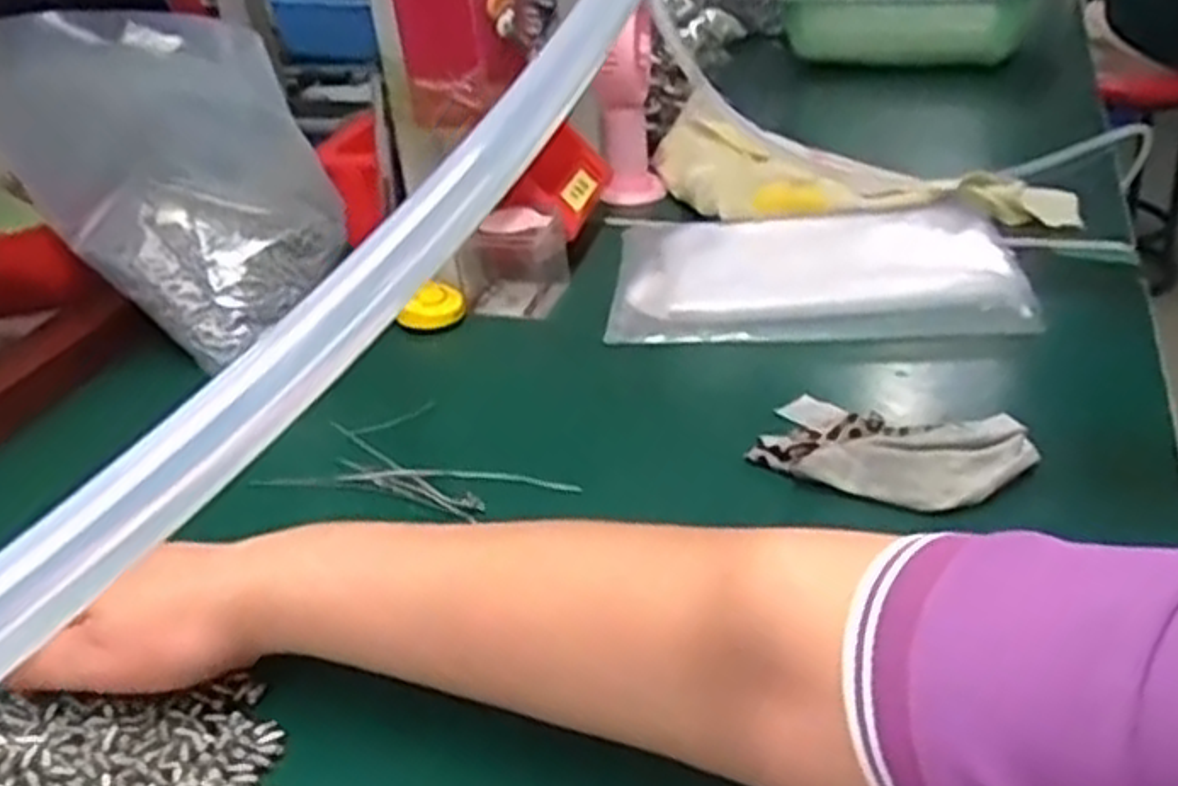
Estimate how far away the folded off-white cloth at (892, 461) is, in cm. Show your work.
Edge pixels: (755, 444), (1029, 468)
Real span ≈ 13.7 cm
Span in the image = √((1029 − 755)² + (468 − 444)²) = 275 px
Focal length ≈ 1060 px
Depth = focal length × real span / span in the image = 1060 × 13.7 / 275 = 52.8 cm
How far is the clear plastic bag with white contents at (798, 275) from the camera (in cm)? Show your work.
Edge pixels: (608, 312), (1036, 298)
Real span ≈ 28.1 cm
Span in the image = √((1036 − 608)² + (312 − 298)²) = 428 px
Depth = focal length × real span / span in the image = 1060 × 28.1 / 428 = 69.6 cm
